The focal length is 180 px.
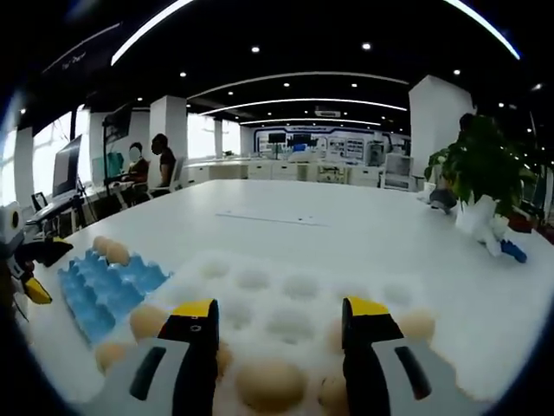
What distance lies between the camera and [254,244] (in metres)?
0.335

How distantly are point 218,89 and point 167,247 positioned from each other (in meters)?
5.243

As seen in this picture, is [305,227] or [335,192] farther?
[335,192]

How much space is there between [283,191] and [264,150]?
5.974m

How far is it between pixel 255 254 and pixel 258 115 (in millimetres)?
6860

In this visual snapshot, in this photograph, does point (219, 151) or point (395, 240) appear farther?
point (219, 151)

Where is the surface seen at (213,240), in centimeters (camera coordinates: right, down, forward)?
(-13.3, 5.0, 34.7)

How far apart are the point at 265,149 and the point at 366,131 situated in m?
3.936

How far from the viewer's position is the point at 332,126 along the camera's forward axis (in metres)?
6.013

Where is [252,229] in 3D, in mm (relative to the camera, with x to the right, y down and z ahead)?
(-62, 31, 406)

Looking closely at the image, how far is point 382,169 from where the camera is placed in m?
2.368

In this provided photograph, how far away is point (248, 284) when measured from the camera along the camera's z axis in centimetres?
18.4

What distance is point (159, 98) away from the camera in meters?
3.117

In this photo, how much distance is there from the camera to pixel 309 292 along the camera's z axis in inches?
6.82

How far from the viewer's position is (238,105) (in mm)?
5171

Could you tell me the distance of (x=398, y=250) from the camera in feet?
0.975

